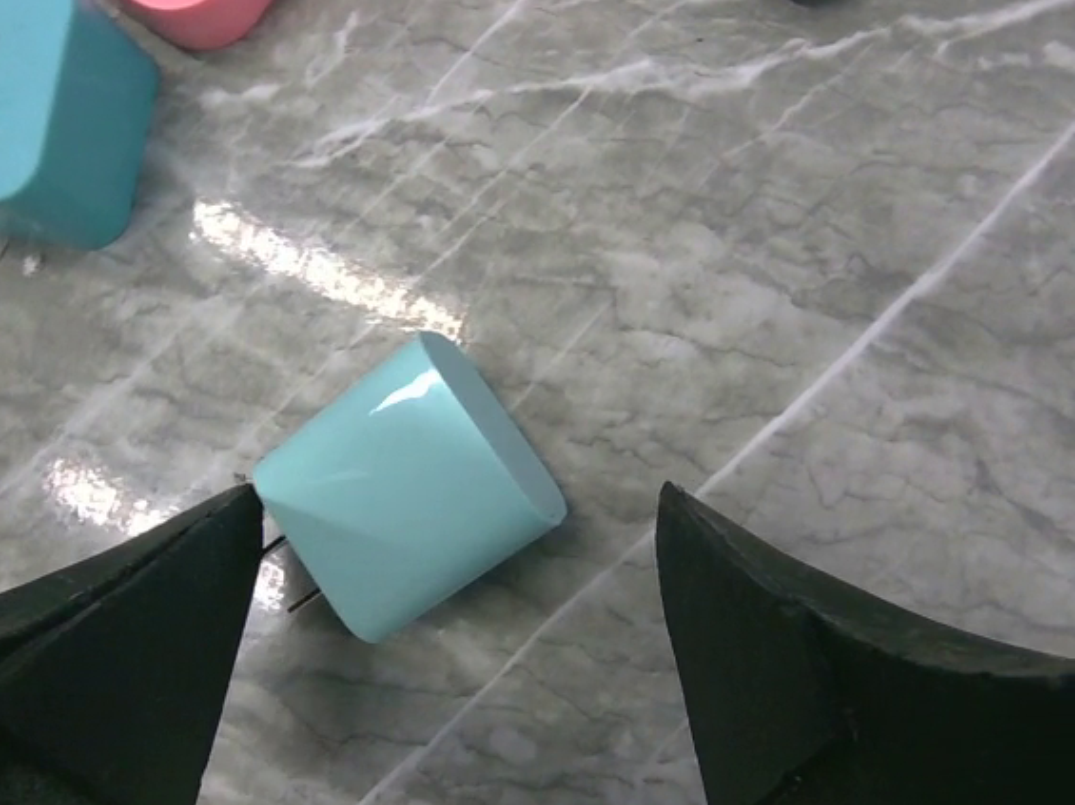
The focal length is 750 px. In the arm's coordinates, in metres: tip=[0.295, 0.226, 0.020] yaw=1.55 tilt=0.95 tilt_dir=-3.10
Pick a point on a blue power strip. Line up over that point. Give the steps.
Blue power strip: pixel (6, 96)
Where the gripper would land: (453, 507)
Gap right in the image ~ -0.083 m
Gap up in the image ~ 0.077 m
Image right, in the arm's axes = (cos(yaw), sin(yaw)) = (cos(1.55), sin(1.55)) = (0.021, 1.000)
Image up, in the arm's axes = (-sin(yaw), cos(yaw)) = (-1.000, 0.021)
Move = gap right * image right + gap up * image up = -0.083 * (0.021, 1.000) + 0.077 * (-1.000, 0.021) = (-0.079, -0.081) m
Goal = tip + move = (0.295, 0.226) + (-0.079, -0.081) = (0.216, 0.145) m
Length of the move = sqrt((-0.079)**2 + (-0.081)**2) = 0.113 m
Lined up to begin with (within 0.02 m)? 0.113 >= 0.02, so no
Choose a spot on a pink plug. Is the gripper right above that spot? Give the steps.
Pink plug: pixel (202, 4)
Where the gripper would land: (453, 507)
Gap right in the image ~ -0.052 m
Gap up in the image ~ 0.103 m
Image right, in the arm's axes = (cos(yaw), sin(yaw)) = (cos(1.55), sin(1.55)) = (0.021, 1.000)
Image up, in the arm's axes = (-sin(yaw), cos(yaw)) = (-1.000, 0.021)
Move = gap right * image right + gap up * image up = -0.052 * (0.021, 1.000) + 0.103 * (-1.000, 0.021) = (-0.104, -0.050) m
Goal = tip + move = (0.295, 0.226) + (-0.104, -0.050) = (0.191, 0.176) m
Length of the move = sqrt((-0.104)**2 + (-0.050)**2) = 0.115 m
Lined up (within 0.02 m)? 0.115 >= 0.02, so no
